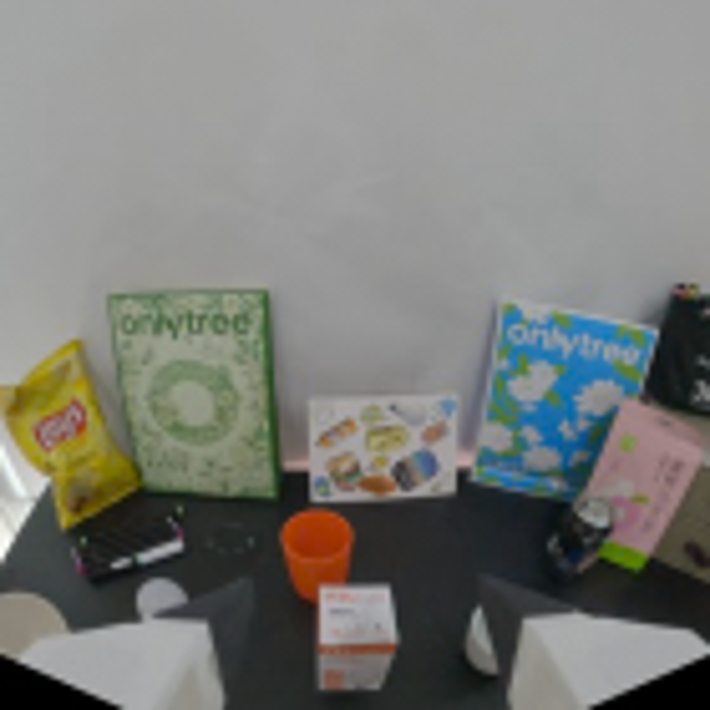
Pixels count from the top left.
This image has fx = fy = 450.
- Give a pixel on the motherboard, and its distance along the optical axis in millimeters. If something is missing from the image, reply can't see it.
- can't see it
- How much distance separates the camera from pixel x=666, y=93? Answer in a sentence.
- Along the camera's viewing axis, pixel x=666, y=93 is 405 mm out.
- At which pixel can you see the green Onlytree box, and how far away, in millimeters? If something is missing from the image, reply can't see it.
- x=195, y=393, 534 mm
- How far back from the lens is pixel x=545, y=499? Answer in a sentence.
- From the lens, pixel x=545, y=499 is about 596 mm away.
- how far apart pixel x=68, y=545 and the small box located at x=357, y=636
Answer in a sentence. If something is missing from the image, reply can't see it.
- The vector from pixel x=68, y=545 to the small box located at x=357, y=636 has a length of 438 mm.
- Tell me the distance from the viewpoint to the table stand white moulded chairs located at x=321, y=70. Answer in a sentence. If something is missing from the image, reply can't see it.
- can't see it
